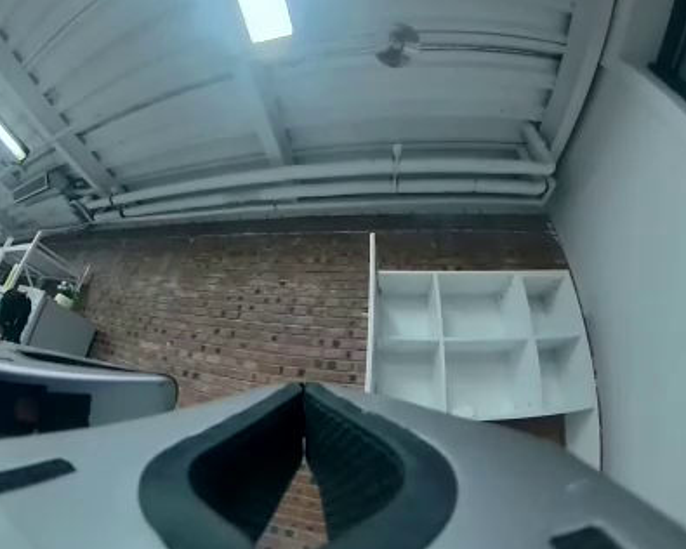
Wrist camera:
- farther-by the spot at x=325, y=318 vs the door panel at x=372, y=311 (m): 0.62
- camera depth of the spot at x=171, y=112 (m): 1.41
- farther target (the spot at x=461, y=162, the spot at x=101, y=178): spot at x=101, y=178
